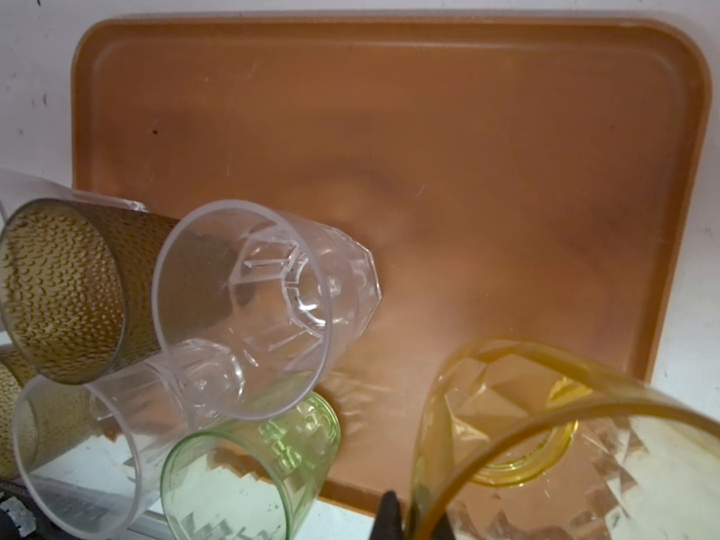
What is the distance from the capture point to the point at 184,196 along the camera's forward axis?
279 millimetres

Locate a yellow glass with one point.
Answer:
(620, 486)

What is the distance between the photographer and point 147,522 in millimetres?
321

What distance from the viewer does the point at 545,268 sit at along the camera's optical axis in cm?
19.7

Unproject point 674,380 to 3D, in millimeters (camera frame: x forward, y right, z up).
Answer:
(179, 164, -54)

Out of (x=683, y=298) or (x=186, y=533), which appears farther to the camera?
(x=186, y=533)

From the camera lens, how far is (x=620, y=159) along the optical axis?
0.593 feet

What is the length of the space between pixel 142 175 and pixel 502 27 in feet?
0.81

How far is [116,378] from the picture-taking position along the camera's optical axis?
0.20 metres

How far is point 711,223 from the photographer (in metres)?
0.17

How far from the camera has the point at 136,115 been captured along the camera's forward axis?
0.29m

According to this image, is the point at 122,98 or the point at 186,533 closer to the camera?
the point at 186,533

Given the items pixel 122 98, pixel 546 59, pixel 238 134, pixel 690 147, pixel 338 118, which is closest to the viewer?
pixel 690 147

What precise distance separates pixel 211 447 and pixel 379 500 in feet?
0.36

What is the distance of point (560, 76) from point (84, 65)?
1.010 ft

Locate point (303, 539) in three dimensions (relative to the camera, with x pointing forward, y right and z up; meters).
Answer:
(0.269, -0.039, -0.179)

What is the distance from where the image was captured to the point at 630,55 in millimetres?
177

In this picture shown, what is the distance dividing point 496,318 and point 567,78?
0.12m
